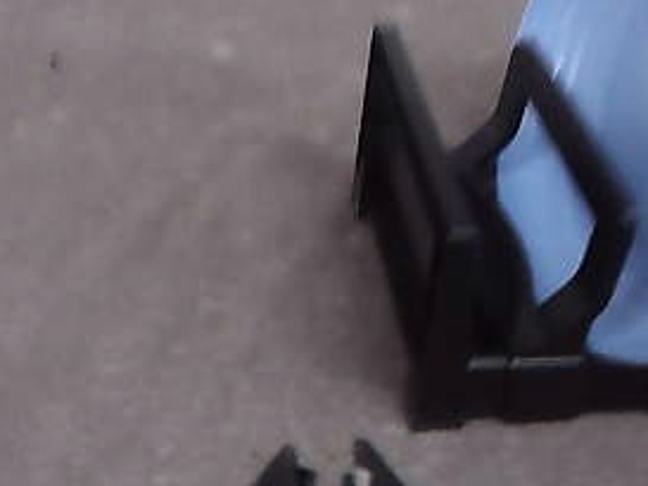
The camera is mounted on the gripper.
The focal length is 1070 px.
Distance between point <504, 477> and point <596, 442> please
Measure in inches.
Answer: I get 1.4 in.
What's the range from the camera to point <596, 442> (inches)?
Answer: I'd say 13.3 in.
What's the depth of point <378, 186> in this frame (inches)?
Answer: 15.6 in or so.
